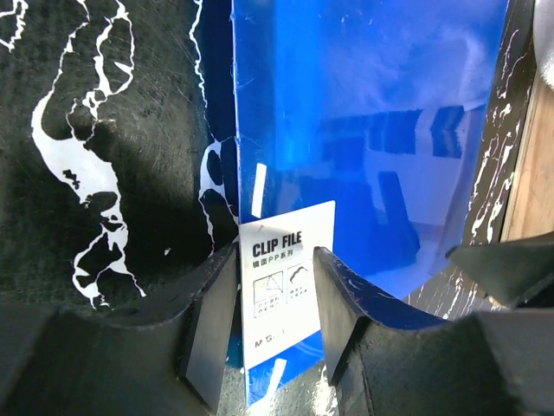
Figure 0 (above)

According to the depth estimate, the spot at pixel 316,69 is 6.0 inches from the camera.
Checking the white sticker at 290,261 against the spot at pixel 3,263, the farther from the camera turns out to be the white sticker at 290,261.
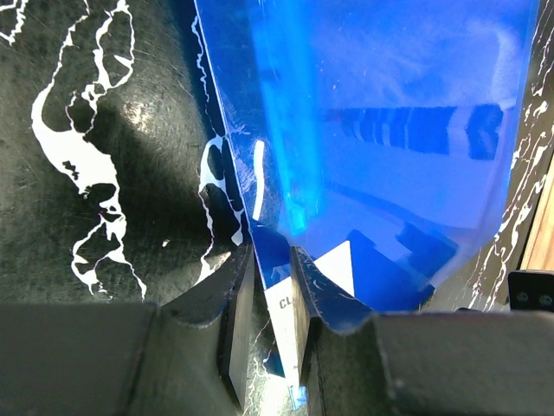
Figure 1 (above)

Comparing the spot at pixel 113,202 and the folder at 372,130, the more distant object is the folder at 372,130.
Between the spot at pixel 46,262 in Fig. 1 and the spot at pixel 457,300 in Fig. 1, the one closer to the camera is the spot at pixel 46,262 in Fig. 1.
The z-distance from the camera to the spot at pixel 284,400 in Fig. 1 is 8.5 inches.
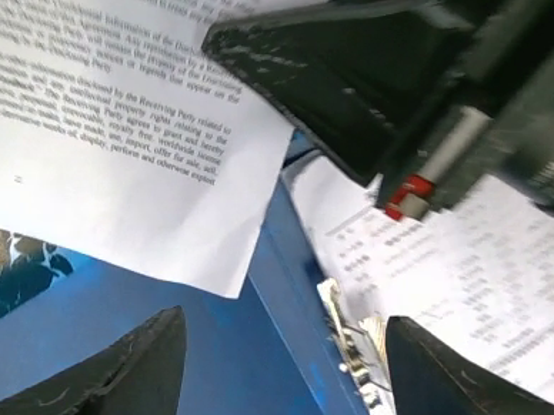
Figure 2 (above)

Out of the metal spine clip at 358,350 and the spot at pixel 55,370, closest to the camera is the spot at pixel 55,370.
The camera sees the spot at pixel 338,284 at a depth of 12.2 inches.
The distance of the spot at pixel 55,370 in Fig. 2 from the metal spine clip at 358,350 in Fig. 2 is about 6.6 inches.
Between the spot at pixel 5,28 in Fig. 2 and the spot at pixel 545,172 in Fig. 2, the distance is 8.2 inches.
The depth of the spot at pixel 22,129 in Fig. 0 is 3.7 inches.
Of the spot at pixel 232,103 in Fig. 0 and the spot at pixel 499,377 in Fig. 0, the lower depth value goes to the spot at pixel 499,377 in Fig. 0.
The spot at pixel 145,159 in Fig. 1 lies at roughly 4.8 inches from the camera.
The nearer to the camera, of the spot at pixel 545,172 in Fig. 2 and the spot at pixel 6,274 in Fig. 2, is the spot at pixel 545,172 in Fig. 2.
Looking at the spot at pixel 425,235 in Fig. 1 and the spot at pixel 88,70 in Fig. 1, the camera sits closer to the spot at pixel 88,70 in Fig. 1.
